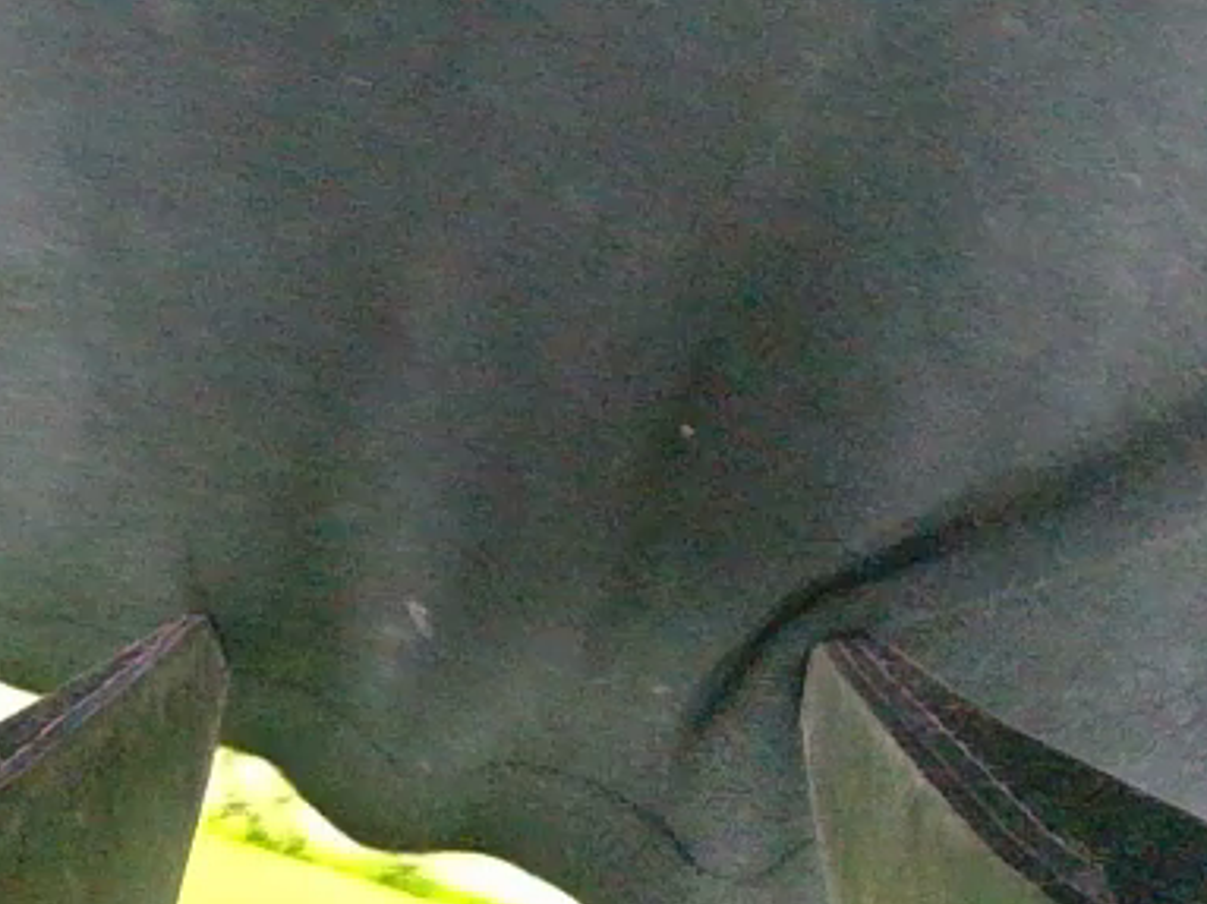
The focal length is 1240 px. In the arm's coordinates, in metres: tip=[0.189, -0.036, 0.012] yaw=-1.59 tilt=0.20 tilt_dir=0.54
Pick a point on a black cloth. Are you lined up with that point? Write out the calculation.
Black cloth: at (543, 228)
Spot straight below the gripper: (516, 658)
Offset right in the image ≈ 0.005 m
Offset up in the image ≈ 0.056 m
Image right, in the arm's axes = (cos(yaw), sin(yaw)) = (cos(-1.59), sin(-1.59)) = (-0.019, -1.000)
Image up, in the arm's axes = (-sin(yaw), cos(yaw)) = (1.000, -0.019)
Move = offset right × image right + offset up × image up = 0.005 × (-0.019, -1.000) + 0.056 × (1.000, -0.019) = (0.056, -0.006) m
Target = tip + move = (0.189, -0.036) + (0.056, -0.006) = (0.245, -0.042) m
Distance to move = √(0.056² + (-0.006)²) = 0.056 m
Lined up (within 0.02 m)? 0.056 ≥ 0.02, so no
